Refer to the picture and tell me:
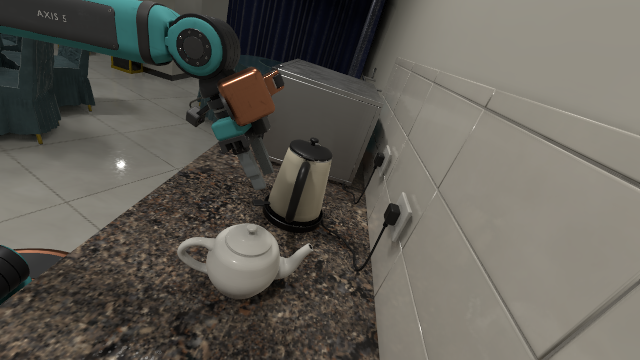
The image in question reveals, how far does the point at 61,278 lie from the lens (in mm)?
472

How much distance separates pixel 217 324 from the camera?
48.2 cm

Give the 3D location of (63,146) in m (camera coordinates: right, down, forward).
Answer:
(-2.102, -0.275, 2.241)

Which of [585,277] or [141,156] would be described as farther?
[141,156]

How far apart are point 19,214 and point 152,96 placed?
2560mm

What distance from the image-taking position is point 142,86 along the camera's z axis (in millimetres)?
3923

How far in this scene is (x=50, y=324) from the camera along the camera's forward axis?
411 millimetres

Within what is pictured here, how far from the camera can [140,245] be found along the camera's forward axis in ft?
1.886

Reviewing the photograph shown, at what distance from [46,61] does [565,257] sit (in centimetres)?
311.5

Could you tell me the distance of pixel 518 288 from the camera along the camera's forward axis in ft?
0.878

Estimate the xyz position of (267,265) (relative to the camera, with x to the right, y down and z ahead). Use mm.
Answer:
(-96, 156, 498)

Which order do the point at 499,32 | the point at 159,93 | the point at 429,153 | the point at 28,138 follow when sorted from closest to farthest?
the point at 499,32 < the point at 429,153 < the point at 28,138 < the point at 159,93

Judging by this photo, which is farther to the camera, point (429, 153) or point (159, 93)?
point (159, 93)

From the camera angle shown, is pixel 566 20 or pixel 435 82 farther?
pixel 435 82

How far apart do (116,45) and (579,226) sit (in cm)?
57.6

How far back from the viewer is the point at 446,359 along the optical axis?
336mm

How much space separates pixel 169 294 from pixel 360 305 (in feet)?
1.272

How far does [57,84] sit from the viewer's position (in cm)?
252.3

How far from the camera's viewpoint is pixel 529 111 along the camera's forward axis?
328mm

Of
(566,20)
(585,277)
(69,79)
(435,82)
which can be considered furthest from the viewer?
(69,79)

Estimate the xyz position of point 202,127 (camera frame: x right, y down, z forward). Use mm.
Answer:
(-1431, -639, 3330)

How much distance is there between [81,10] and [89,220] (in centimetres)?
179.5

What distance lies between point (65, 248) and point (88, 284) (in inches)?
56.30
